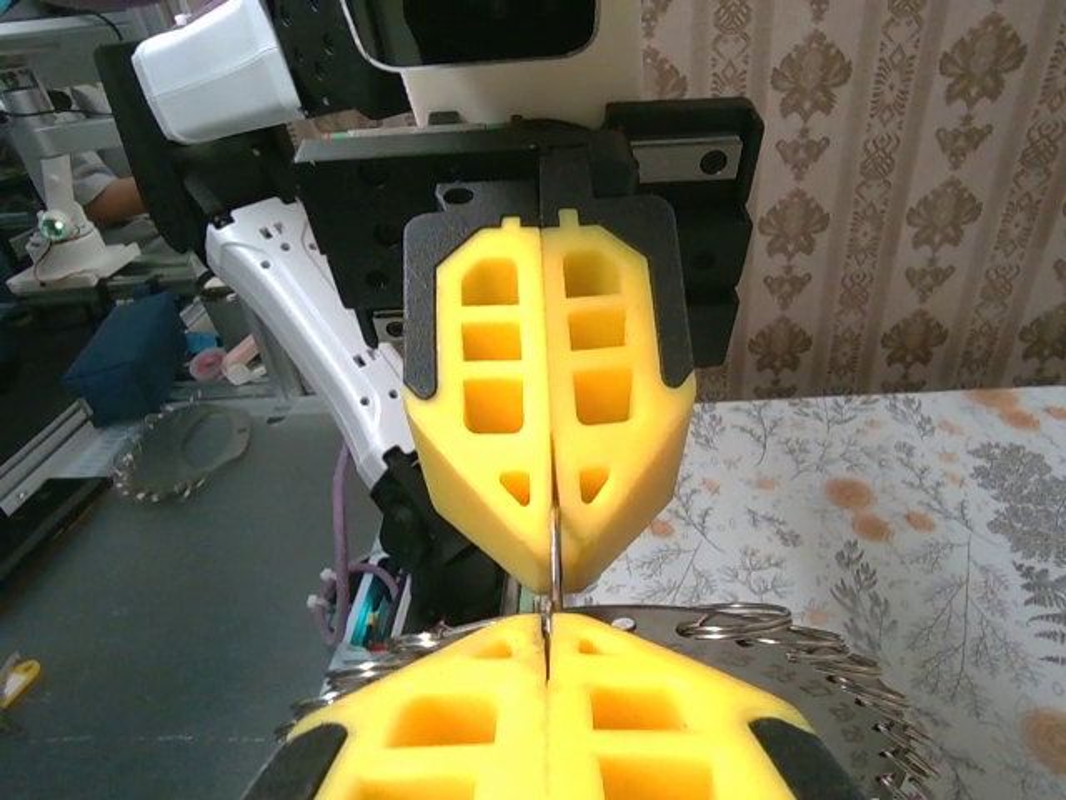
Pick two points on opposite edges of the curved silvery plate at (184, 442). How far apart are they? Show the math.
True size ≈ 14.8 cm
Opposite edges: (121, 492), (229, 408)
Size in the image = √((229 − 121)² + (492 − 408)²) = 137 px
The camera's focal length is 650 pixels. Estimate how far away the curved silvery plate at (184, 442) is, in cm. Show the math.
Depth = focal length × true size ÷ size in the image = 650 × 14.8 ÷ 137 = 70.2 cm
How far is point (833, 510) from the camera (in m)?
0.53
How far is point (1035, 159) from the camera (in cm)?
59.1
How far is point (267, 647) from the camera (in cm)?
47.6
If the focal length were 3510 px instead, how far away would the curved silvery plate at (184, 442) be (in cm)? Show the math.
Depth = focal length × true size ÷ size in the image = 3510 × 14.8 ÷ 137 = 379.2 cm
